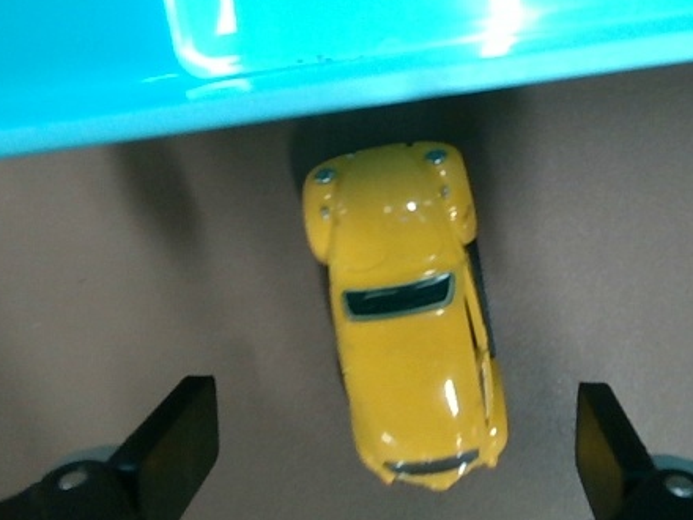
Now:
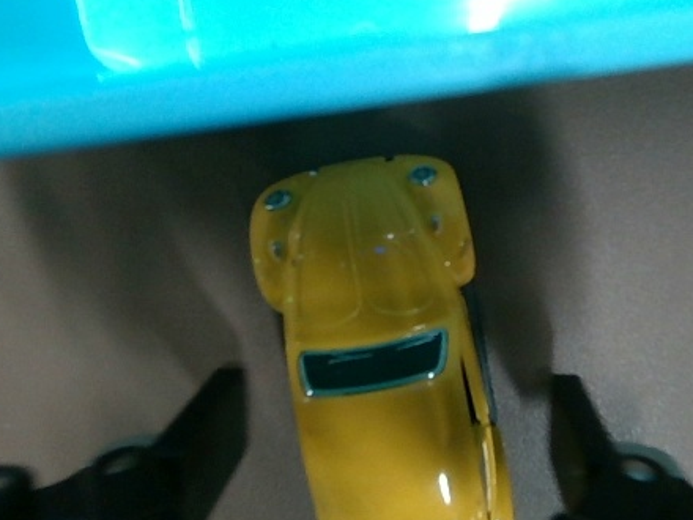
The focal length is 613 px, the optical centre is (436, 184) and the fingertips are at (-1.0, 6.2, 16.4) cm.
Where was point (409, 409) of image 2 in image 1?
[424, 332]
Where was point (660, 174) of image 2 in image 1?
[627, 156]
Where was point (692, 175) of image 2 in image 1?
[652, 158]
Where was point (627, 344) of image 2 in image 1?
[601, 295]
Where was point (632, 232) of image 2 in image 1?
[603, 203]
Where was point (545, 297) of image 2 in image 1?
[533, 255]
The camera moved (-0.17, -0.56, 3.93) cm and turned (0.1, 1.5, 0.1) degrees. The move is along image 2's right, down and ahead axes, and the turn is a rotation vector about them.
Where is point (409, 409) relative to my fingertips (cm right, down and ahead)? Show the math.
Same point in image 1: (424, 332)
Lens distortion: small
Corrected for the turn = (424, 332) rotated by (-0.1, -1.5, -0.1) degrees = (408, 333)
Disparity in y = 333 - 409 = -76 px
Pixels from centre = 333 - 184 = 149 px
Depth = (focal length × move down - pixels from centre × move ahead) / disparity = (613 × (-0.56) - 149 × 3.93) / (-76) = (-343.28 - 585.57) / (-76) = -928.85 / (-76) = 12.2 cm
Right of the camera = (x - centre x) × depth / focal length = (409 - 436) × 12.2 / 613 = -0.5 cm
Down from the camera = (y - centre y) × depth / focal length = (409 - 184) × 12.2 / 613 = 4.5 cm
Offset = (right, down, depth) - fingertips = (-0.5, 4.5, 12.2) - (-1.0, 6.2, 16.4) = (0.5, -1.7, -4.2) cm
Is that point where the fingertips would close? no
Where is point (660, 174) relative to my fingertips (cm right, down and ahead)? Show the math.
Same point in image 1: (627, 156)
Lens distortion: small
Corrected for the turn = (627, 156) rotated by (-0.1, -1.5, -0.1) degrees = (609, 157)
Disparity in x = 609 - 660 = -51 px
Pixels from centre = 609 - 436 = 173 px
Depth = (focal length × move right - pixels from centre × move ahead) / disparity = (613 × (-0.17) - 173 × 3.93) / (-51) = (-104.21 - 679.89) / (-51) = -784.1 / (-51) = 15.4 cm
Right of the camera = (x - centre x) × depth / focal length = (660 - 436) × 15.4 / 613 = 5.6 cm
Down from the camera = (y - centre y) × depth / focal length = (174 - 184) × 15.4 / 613 = -0.3 cm
Offset = (right, down, depth) - fingertips = (5.6, -0.3, 15.4) - (-1.0, 6.2, 16.4) = (6.6, -6.5, -1.0) cm
Is that point where the fingertips would close? no
